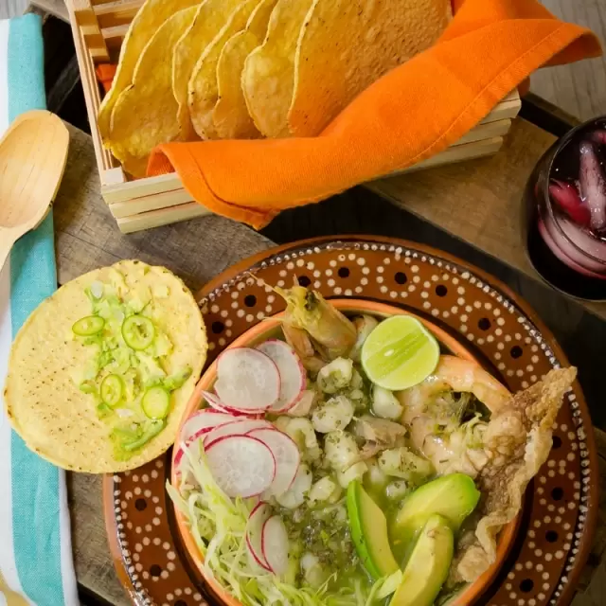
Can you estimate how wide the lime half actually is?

approx. 4.6 centimetres

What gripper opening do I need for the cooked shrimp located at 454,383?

approx. 2.1 centimetres

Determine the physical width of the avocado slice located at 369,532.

approx. 2.0 centimetres

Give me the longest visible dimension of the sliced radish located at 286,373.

approx. 4.1 centimetres

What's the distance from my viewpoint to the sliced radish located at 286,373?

approx. 64.1 centimetres

